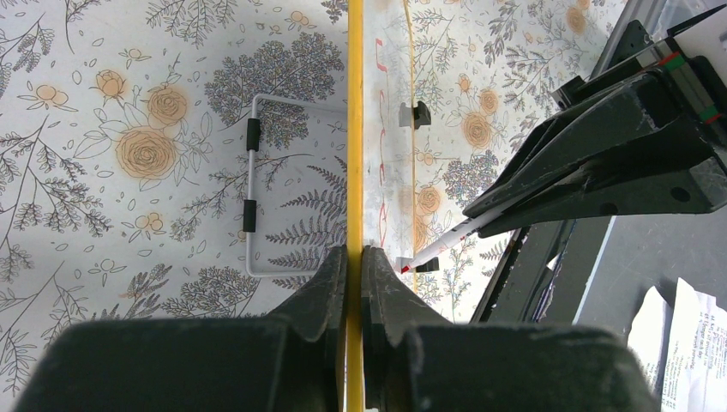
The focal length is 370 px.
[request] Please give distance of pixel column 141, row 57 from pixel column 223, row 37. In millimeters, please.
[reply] 65 mm
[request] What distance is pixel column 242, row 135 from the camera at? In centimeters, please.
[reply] 30.6 cm
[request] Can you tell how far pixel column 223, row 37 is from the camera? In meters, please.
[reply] 0.306 m
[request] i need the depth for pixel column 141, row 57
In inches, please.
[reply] 11.0 in
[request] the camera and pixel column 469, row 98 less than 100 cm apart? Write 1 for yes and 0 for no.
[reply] 1
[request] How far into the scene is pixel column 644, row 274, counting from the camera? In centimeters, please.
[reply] 52.7 cm
